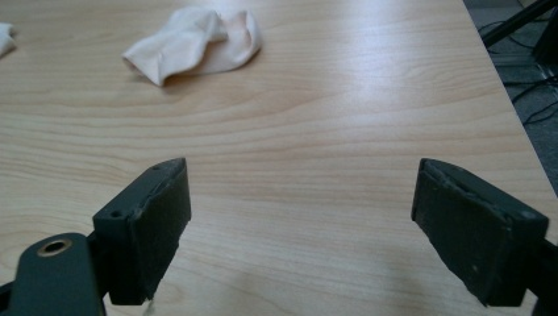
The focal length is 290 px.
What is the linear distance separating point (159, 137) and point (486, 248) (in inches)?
6.90

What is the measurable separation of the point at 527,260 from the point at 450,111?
12.3 centimetres

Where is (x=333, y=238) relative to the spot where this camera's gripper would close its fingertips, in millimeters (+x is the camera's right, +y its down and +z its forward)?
(16, 27, 14)

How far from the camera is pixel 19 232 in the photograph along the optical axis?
0.498 feet

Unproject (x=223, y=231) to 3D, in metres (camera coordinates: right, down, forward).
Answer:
(-0.026, 0.034, 0.136)

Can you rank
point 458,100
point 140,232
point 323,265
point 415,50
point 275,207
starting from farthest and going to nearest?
point 415,50, point 458,100, point 275,207, point 323,265, point 140,232

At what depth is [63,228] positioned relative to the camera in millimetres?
149

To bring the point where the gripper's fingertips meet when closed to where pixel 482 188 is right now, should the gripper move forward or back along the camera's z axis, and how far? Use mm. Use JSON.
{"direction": "back", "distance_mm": 42}

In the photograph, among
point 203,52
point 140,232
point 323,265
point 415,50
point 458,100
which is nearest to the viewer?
point 140,232

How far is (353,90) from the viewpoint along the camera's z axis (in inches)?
7.34

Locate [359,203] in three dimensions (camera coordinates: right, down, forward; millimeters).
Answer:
(39, 21, 135)

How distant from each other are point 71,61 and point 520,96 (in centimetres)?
144.0

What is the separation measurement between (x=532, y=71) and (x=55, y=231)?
64.08 inches

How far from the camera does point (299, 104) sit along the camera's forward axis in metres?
0.18

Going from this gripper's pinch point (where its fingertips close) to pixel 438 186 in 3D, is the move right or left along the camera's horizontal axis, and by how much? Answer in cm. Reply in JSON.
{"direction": "right", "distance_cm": 3.5}

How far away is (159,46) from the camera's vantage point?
234 millimetres

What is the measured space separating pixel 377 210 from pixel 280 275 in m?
0.05

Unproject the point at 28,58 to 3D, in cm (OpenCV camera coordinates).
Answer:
(-25.9, -10.4, 29.4)

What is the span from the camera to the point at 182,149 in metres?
0.17

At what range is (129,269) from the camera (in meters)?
0.07

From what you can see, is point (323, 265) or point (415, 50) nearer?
point (323, 265)

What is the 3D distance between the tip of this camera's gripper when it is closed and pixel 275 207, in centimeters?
3.3

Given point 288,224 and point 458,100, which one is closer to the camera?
point 288,224

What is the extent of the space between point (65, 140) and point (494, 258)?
0.24 metres

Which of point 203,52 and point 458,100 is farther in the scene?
point 203,52

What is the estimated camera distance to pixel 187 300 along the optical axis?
118 millimetres

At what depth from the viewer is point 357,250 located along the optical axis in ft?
0.40
